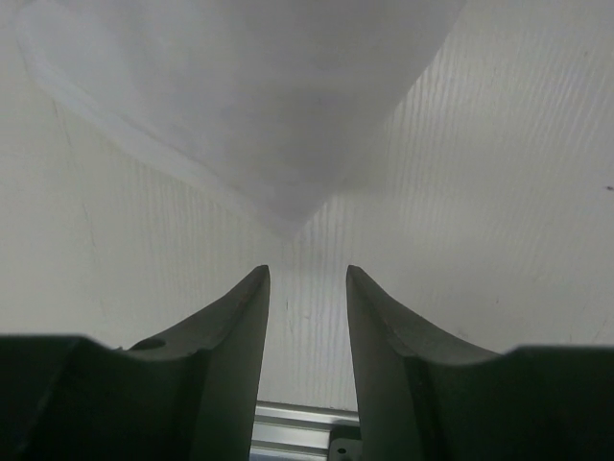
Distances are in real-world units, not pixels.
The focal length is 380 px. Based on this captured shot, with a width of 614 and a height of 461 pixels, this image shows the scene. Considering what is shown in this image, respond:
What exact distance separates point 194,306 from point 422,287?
0.143 metres

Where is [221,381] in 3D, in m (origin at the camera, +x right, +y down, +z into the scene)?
(-0.017, 0.028, 0.072)

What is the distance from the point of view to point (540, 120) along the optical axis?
0.577ft

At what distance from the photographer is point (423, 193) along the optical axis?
0.644 feet

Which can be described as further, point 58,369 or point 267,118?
point 267,118

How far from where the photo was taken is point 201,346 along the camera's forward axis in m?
0.073

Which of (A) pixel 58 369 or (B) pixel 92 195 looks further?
(B) pixel 92 195

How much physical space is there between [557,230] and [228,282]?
188mm

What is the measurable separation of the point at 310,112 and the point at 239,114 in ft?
0.116

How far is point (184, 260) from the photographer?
22.6 centimetres

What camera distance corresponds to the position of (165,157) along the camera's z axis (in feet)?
0.649

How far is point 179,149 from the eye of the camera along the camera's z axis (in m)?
0.196

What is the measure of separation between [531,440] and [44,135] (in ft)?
0.798

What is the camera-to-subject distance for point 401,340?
0.077 m

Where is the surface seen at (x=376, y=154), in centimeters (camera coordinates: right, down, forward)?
(3.5, -4.1, 18.9)

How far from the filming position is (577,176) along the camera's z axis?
0.186m

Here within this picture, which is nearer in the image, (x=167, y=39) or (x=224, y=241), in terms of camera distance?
(x=167, y=39)

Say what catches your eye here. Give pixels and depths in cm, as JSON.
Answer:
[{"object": "shirt", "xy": [249, 106], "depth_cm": 18.3}]
